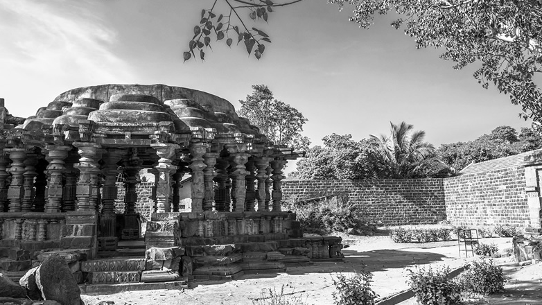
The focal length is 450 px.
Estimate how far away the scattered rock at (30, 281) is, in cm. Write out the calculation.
Opposite edges: (35, 266), (39, 300)
Physical size ~ 31.2 cm
Size in pixels = sqrt((39 - 35)**2 + (300 - 266)**2) = 34 px
Distance = focal length * physical size / size in pixels = 450 * 31.2 / 34 = 412.9 cm
